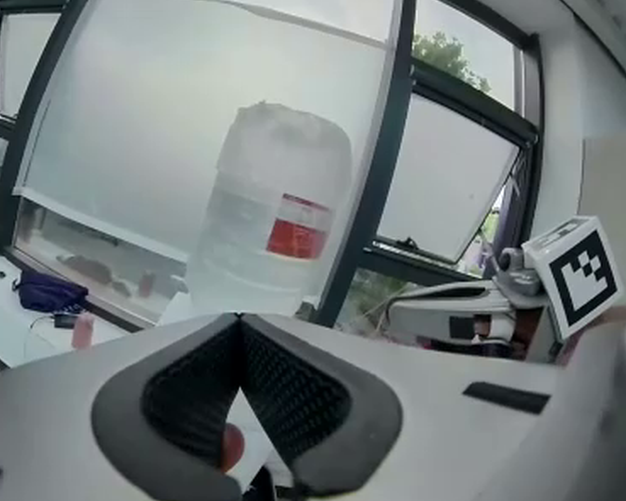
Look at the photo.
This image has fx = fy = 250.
Which is nearer to us in this shot, the point at (318, 180) or the small reddish cup at (83, 328)? -> point at (318, 180)
How far off is the red label at (297, 235) from whoever took this picture? (Unit: centimetres) Just the number. -> 42.8
Find the depth of the point at (323, 94). (Unit: centimetres) Just the number. -> 96.4
